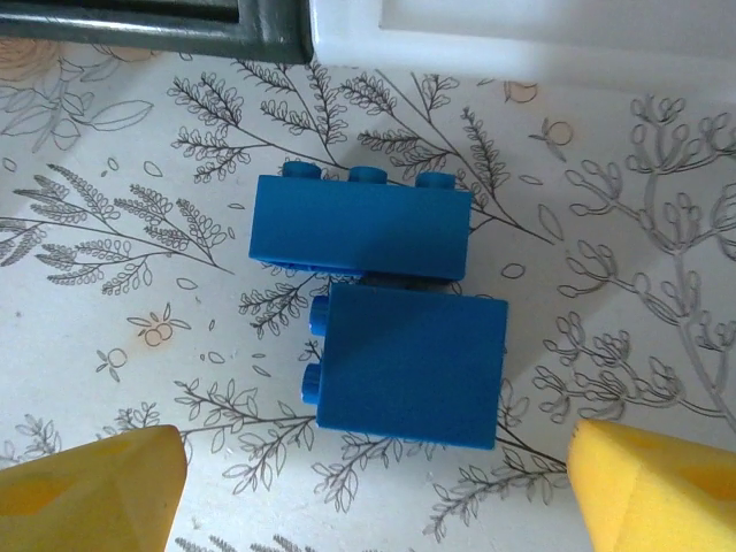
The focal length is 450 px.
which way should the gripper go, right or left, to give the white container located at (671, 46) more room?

Left

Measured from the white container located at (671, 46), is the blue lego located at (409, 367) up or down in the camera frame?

Down

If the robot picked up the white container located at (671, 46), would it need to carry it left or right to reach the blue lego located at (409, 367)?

Left

